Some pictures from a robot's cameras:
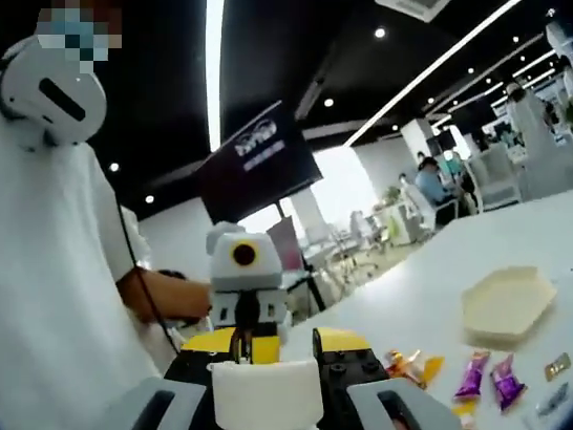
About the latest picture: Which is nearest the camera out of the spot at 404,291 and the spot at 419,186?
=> The spot at 404,291 is nearer.
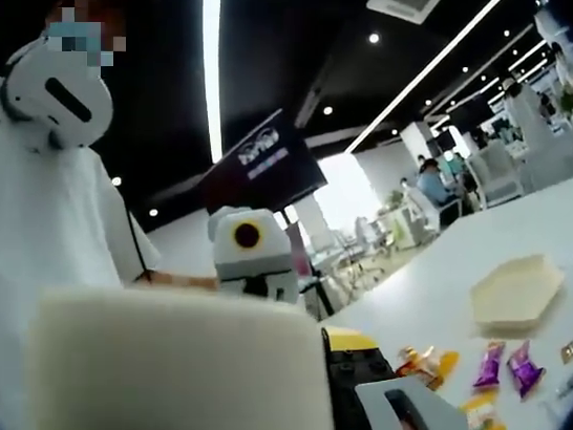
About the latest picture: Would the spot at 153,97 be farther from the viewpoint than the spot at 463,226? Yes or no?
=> yes
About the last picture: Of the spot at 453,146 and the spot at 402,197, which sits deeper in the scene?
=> Looks like the spot at 402,197.
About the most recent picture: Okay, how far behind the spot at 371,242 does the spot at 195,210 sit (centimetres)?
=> Around 75.6cm, I think.
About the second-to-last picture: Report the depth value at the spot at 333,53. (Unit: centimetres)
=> Roughly 234.6cm from the viewpoint.
